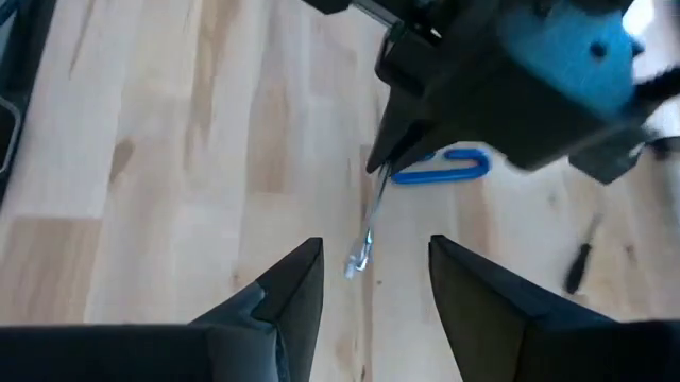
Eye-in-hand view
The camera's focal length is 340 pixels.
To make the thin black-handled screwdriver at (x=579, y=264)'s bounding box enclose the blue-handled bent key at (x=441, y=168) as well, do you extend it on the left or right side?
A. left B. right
A.
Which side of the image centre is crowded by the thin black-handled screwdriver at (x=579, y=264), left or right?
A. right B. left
A.
